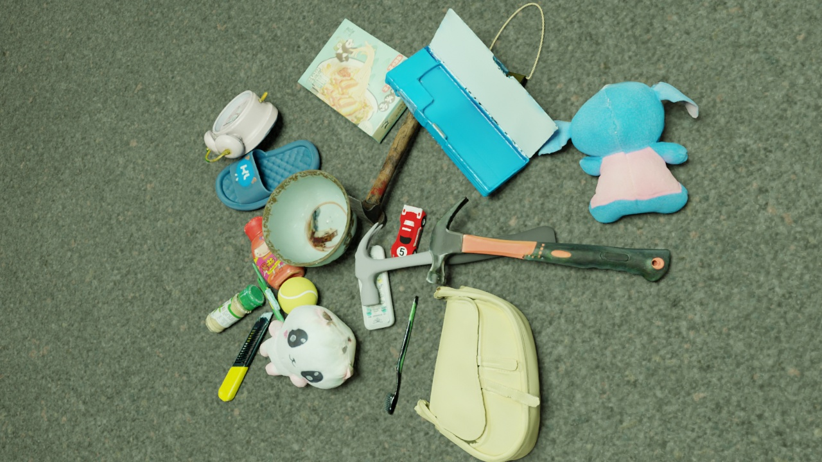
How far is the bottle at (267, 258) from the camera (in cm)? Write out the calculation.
Edges: (254, 217), (303, 276)
Physical size ≈ 13.4 cm
Apparent size = √((303 - 254)² + (276 - 217)²) = 77 px
Focal length ≈ 590 px
Depth = focal length × physical size / apparent size = 590 × 13.4 / 77 = 102.7 cm
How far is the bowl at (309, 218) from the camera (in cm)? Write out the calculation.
Edges: (309, 169), (309, 267)
Physical size ≈ 16.1 cm
Apparent size = 267 - 169 = 98 px
Depth = focal length × physical size / apparent size = 590 × 16.1 / 98 = 96.9 cm
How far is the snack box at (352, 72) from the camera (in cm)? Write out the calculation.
Edges: (322, 48), (405, 111)
Physical size ≈ 18.1 cm
Apparent size = √((405 - 322)² + (111 - 48)²) = 104 px
Depth = focal length × physical size / apparent size = 590 × 18.1 / 104 = 102.7 cm
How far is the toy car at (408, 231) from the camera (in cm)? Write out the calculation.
Edges: (416, 207), (402, 256)
Physical size ≈ 8.3 cm
Apparent size = √((416 - 402)² + (256 - 207)²) = 51 px
Depth = focal length × physical size / apparent size = 590 × 8.3 / 51 = 96.0 cm
